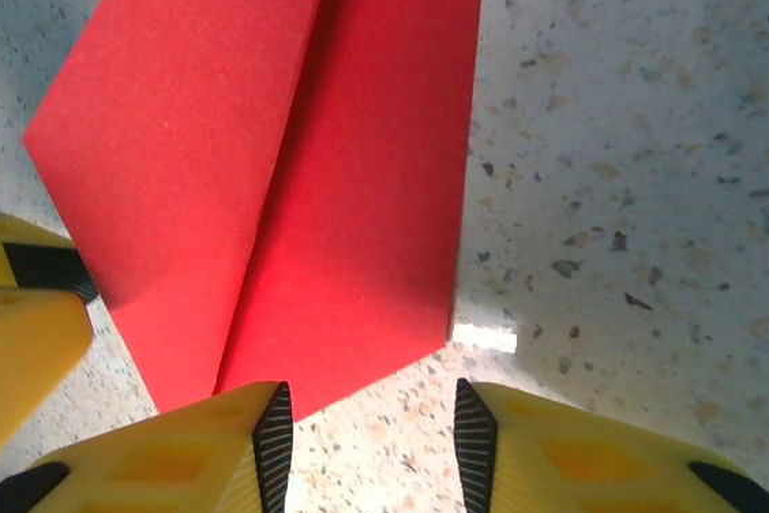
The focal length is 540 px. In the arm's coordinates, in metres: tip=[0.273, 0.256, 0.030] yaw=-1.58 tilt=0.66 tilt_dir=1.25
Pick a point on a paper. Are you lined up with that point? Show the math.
Paper: at (297, 150)
Where the gripper would land, going straight down: (439, 352)
Error right in the picture ≈ -0.034 m
Error up in the picture ≈ 0.040 m
Picture right, in the arm's axes = (cos(yaw), sin(yaw)) = (cos(-1.58), sin(-1.58)) = (-0.009, -1.000)
Picture up, in the arm's axes = (-sin(yaw), cos(yaw)) = (1.000, -0.009)
Move = error right * picture right + error up * picture up = -0.034 * (-0.009, -1.000) + 0.040 * (1.000, -0.009) = (0.040, 0.034) m
Target = tip + move = (0.273, 0.256) + (0.040, 0.034) = (0.313, 0.290) m
Length of the move = sqrt(0.040^2 + 0.034^2) = 0.052 m
Lined up (within 0.02 m)? 0.052 >= 0.02, so no
